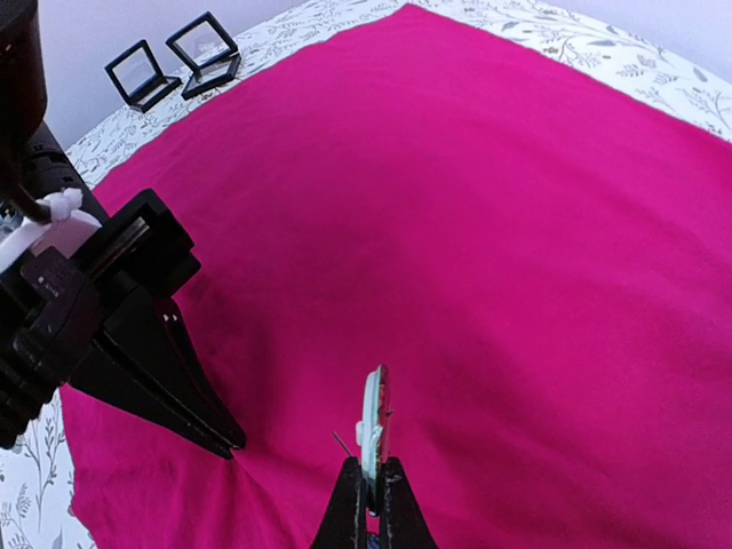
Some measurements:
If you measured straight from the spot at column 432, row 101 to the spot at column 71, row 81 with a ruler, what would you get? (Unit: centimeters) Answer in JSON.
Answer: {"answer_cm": 58.6}
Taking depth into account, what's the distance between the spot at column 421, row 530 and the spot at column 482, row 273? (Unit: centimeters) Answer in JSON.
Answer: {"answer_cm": 13.5}
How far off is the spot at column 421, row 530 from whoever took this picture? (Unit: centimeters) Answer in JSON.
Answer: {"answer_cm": 6.1}
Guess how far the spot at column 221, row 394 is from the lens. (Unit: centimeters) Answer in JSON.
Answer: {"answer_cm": 17.6}
